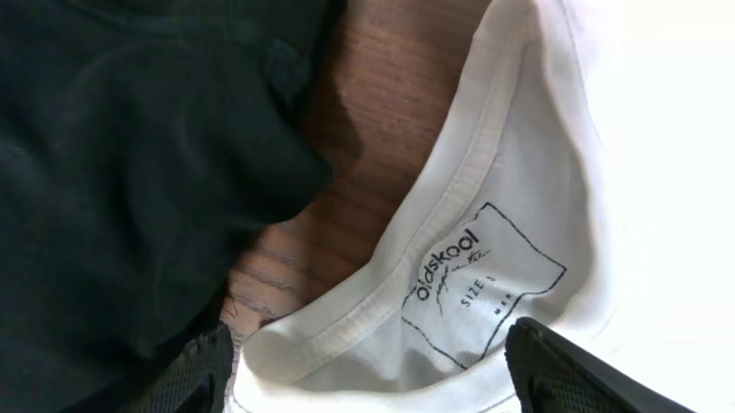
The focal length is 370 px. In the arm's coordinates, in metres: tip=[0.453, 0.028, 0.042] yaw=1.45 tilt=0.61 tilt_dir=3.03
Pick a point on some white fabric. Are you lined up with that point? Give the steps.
White fabric: at (544, 223)
Spot straight below the gripper: (369, 315)
Gap right in the picture ≈ 0.067 m
Gap up in the picture ≈ 0.035 m
Picture right, in the arm's axes = (cos(yaw), sin(yaw)) = (cos(1.45), sin(1.45)) = (0.121, 0.993)
Picture up, in the arm's axes = (-sin(yaw), cos(yaw)) = (-0.993, 0.121)
Move = gap right · picture right + gap up · picture up = 0.067 · (0.121, 0.993) + 0.035 · (-0.993, 0.121) = (-0.027, 0.071) m
New position = tip + move = (0.453, 0.028) + (-0.027, 0.071) = (0.426, 0.099) m
Distance to move = √((-0.027)² + 0.071²) = 0.076 m
Lined up (within 0.02 m)? 0.076 ≥ 0.02, so no
